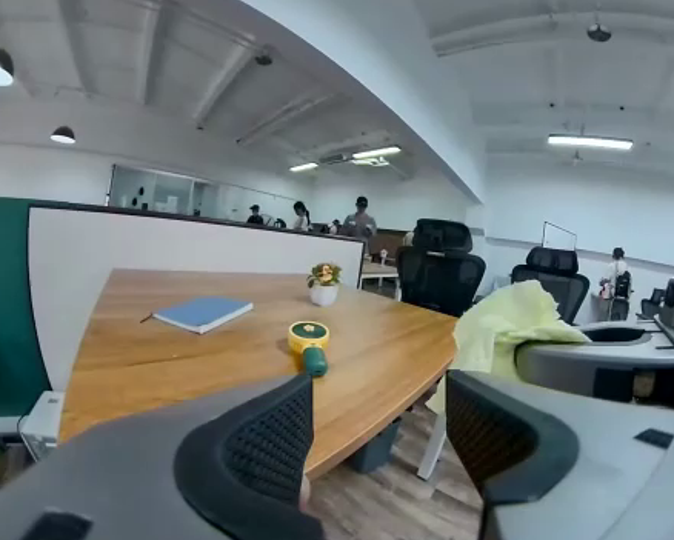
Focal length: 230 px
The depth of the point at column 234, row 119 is four hundred seventy-five centimetres.
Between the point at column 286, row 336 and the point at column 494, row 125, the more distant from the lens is the point at column 494, row 125.
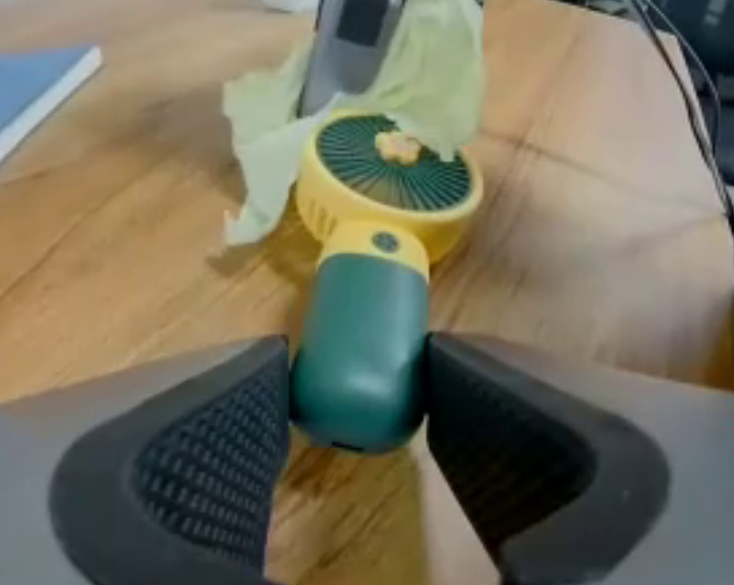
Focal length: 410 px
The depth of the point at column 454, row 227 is fifteen centimetres.
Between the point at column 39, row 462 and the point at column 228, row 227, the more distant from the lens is the point at column 228, row 227.
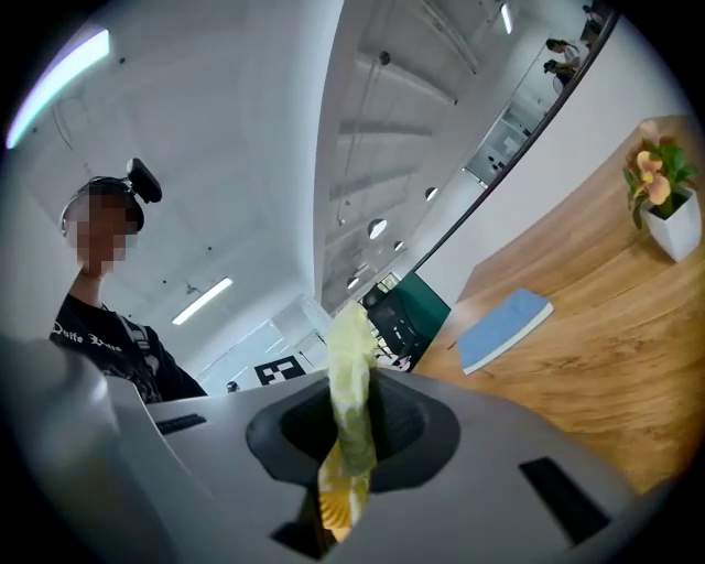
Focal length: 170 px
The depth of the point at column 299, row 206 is one hundred ninety-two centimetres.
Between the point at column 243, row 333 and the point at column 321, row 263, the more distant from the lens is the point at column 243, row 333.
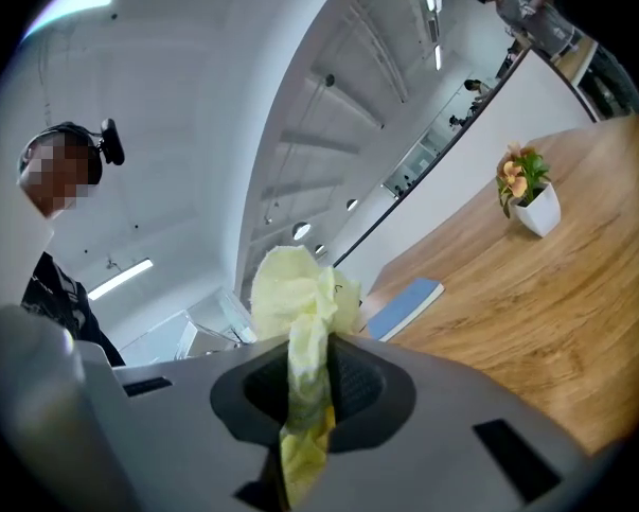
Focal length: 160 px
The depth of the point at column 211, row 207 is two hundred thirty-seven centimetres.
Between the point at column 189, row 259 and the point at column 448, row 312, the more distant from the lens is the point at column 189, row 259.
